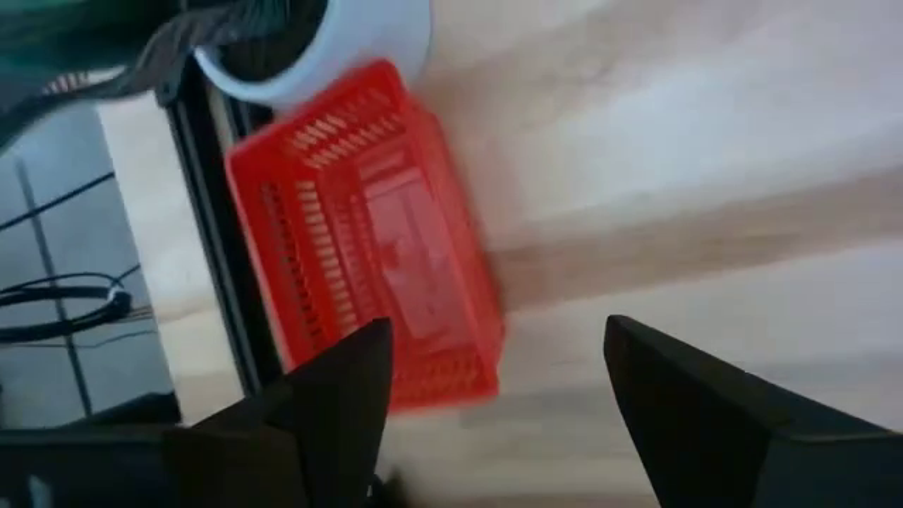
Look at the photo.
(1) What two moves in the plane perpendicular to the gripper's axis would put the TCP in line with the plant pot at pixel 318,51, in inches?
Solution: 2.8 inches left, then 2.8 inches up
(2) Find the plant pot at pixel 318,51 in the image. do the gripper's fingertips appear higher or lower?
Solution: lower
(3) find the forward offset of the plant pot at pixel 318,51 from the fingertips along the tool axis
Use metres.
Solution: about 0.118 metres
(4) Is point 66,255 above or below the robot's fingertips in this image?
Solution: above
